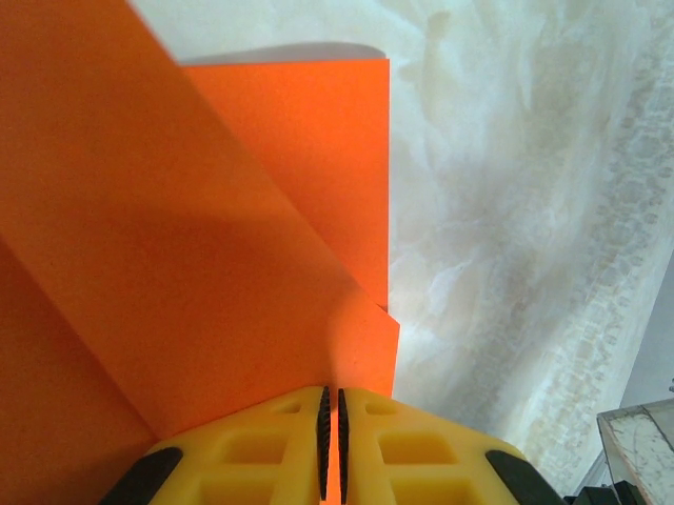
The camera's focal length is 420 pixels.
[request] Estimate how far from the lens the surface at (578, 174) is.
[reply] 174 mm.
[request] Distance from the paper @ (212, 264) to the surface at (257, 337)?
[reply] 17 mm.
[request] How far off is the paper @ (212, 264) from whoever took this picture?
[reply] 64 mm.
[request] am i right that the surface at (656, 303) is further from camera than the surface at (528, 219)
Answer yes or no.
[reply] Yes.
